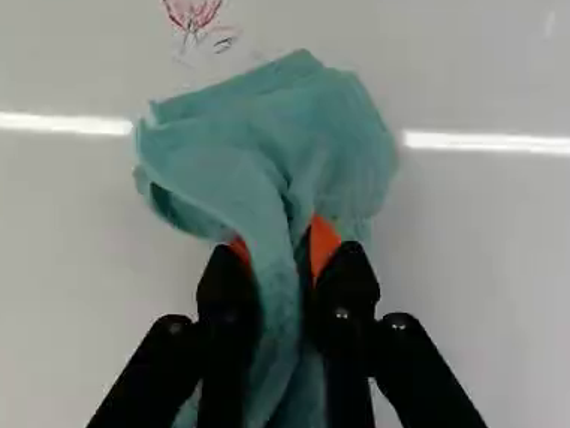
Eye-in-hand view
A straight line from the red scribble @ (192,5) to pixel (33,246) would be 22.6 centimeters long.
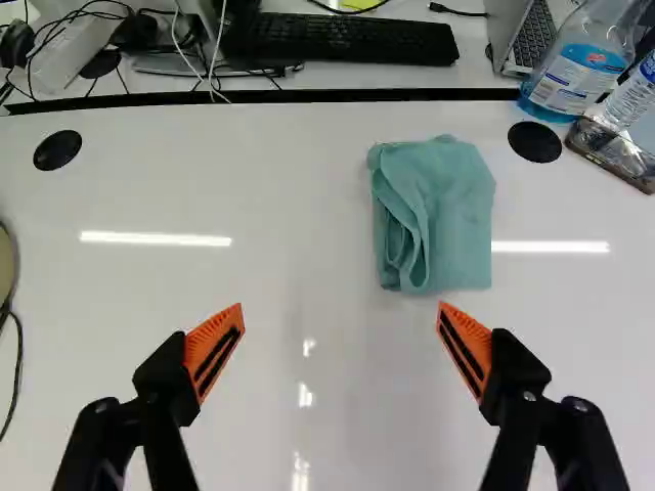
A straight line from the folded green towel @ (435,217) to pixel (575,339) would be 23.4 centimeters long.
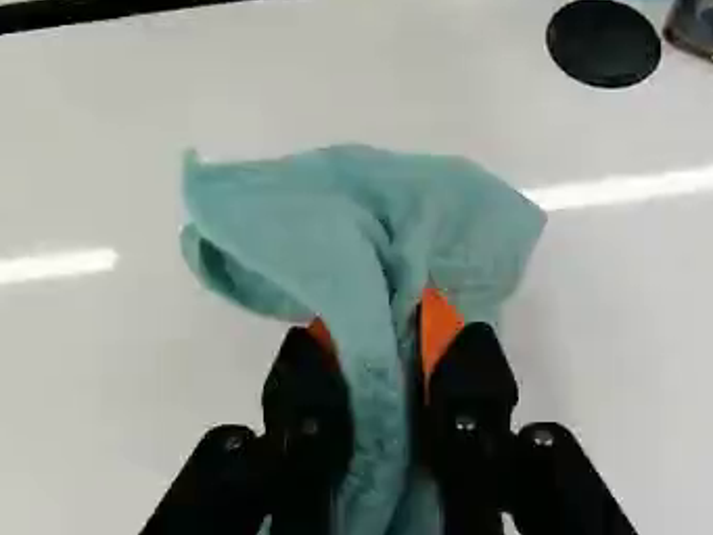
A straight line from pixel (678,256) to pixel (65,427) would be 40.9 centimeters long.
